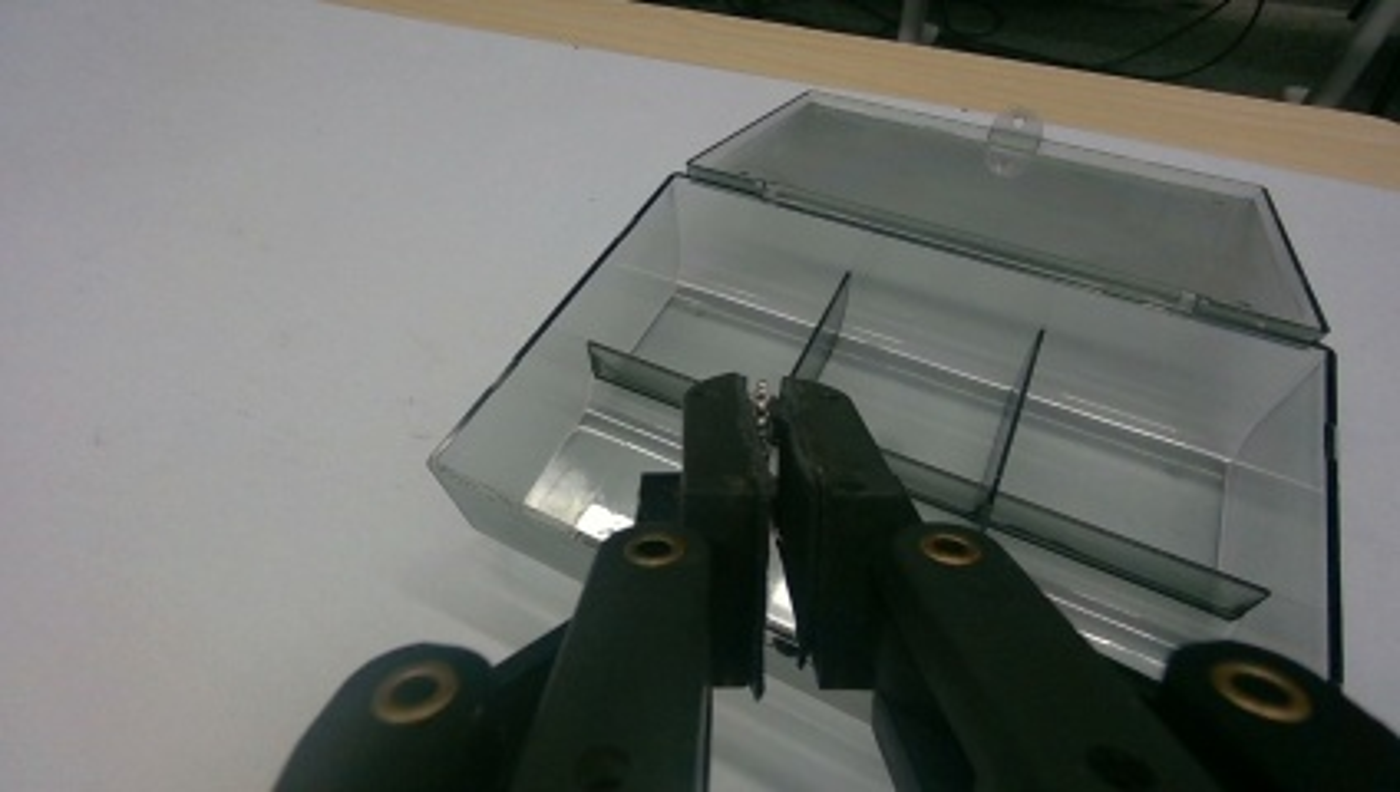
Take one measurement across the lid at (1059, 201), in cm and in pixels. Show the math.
Actual span ≈ 19.4 cm
Edge pixels: (765, 119), (1299, 268)
Span in pixels = √((1299 - 765)² + (268 - 119)²) = 554 px
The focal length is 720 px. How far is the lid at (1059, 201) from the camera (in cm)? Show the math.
Distance from the camera = focal length × actual span / span in pixels = 720 × 19.4 / 554 = 25.2 cm
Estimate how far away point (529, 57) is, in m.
0.384
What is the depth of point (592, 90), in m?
0.359
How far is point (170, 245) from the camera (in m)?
0.298
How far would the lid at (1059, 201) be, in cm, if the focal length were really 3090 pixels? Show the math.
Distance from the camera = focal length × actual span / span in pixels = 3090 × 19.4 / 554 = 108.2 cm
